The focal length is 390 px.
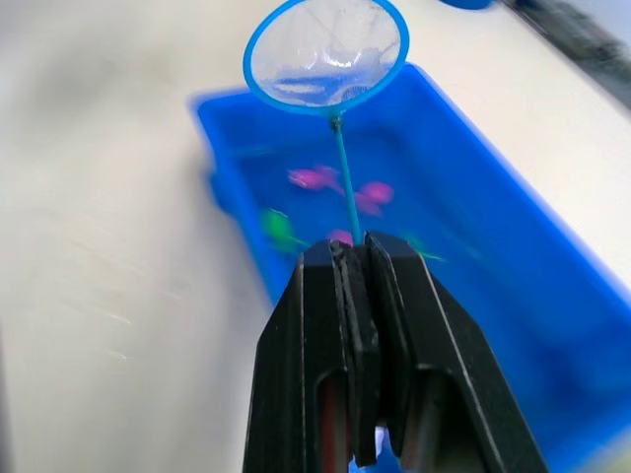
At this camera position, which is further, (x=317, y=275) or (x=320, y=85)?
(x=320, y=85)

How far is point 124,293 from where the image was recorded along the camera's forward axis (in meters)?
0.27

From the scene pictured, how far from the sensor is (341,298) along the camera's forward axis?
0.220ft

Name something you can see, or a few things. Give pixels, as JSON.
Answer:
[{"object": "light blue ring", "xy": [327, 53]}]

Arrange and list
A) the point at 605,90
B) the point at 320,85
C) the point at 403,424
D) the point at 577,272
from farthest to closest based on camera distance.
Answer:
the point at 605,90 > the point at 577,272 > the point at 320,85 > the point at 403,424

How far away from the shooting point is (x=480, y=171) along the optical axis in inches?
11.76

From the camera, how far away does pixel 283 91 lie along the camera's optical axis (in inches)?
6.99

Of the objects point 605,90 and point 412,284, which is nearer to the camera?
point 412,284

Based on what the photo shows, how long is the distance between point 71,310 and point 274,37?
0.22 meters

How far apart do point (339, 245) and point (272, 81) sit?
0.13 metres

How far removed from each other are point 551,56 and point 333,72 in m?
0.55

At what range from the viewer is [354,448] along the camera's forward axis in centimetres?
6.4

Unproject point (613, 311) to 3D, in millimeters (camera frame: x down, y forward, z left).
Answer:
(48, 235, -184)

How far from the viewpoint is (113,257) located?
11.18 inches

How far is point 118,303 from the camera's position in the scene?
0.26 m

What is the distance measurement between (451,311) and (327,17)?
0.573 feet

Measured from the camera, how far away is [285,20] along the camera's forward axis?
0.19 metres

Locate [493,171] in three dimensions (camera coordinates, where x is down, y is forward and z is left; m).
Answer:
(-0.046, 0.289, -0.134)
